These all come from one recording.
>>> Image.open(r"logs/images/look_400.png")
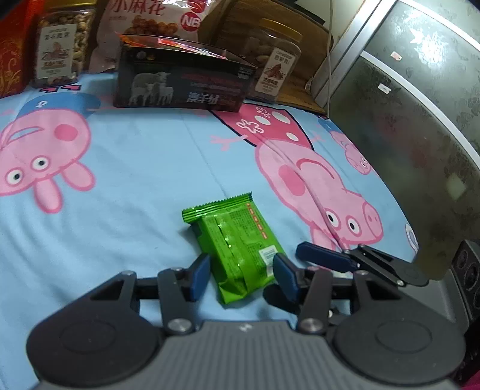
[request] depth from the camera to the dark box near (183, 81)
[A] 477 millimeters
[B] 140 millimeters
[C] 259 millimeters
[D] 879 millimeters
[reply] C
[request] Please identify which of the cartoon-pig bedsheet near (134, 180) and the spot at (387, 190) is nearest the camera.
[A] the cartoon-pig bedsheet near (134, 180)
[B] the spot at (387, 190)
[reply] A
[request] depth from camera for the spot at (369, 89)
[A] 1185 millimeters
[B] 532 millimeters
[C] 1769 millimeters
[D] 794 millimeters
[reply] B
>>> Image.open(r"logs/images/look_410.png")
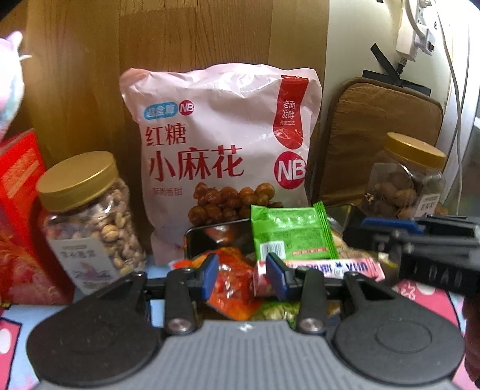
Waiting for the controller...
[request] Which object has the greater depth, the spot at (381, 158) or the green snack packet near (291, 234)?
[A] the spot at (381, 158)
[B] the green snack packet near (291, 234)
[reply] A
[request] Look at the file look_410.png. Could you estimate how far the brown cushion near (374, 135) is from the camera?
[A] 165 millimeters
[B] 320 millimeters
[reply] B
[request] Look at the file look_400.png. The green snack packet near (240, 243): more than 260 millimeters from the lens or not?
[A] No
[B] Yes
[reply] A
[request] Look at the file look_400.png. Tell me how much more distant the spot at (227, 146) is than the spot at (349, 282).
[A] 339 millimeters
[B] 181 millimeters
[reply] B
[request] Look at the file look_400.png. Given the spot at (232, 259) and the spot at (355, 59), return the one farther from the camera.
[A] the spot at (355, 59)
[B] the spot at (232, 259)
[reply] A
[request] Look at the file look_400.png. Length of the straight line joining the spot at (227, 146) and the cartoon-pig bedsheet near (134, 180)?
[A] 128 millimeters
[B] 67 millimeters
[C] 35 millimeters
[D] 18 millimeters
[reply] A
